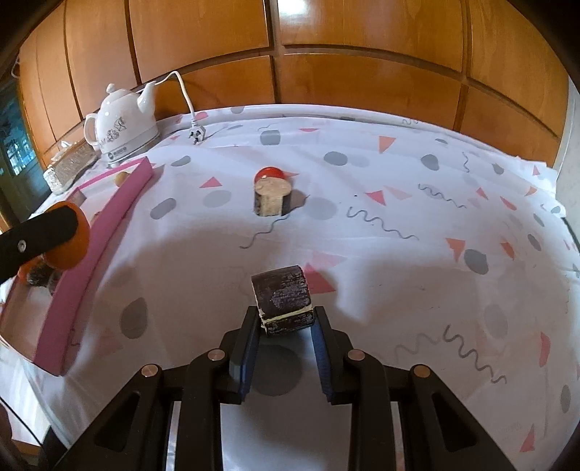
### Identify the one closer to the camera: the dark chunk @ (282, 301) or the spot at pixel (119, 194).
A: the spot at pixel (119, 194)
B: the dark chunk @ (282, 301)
B: the dark chunk @ (282, 301)

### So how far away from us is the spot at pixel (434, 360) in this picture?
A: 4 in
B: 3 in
A: 4 in

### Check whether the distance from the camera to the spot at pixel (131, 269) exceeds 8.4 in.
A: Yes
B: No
B: No

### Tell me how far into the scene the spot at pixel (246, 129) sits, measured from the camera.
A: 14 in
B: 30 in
A: 14 in

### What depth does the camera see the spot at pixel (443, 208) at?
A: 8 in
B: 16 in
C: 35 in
A: 8 in

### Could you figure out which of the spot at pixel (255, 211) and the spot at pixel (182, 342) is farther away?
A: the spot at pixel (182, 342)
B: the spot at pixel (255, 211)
B: the spot at pixel (255, 211)

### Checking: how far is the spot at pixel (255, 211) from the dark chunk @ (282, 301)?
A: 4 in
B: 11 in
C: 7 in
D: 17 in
A: 4 in

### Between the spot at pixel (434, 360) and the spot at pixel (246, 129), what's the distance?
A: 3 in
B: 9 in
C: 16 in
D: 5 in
C: 16 in

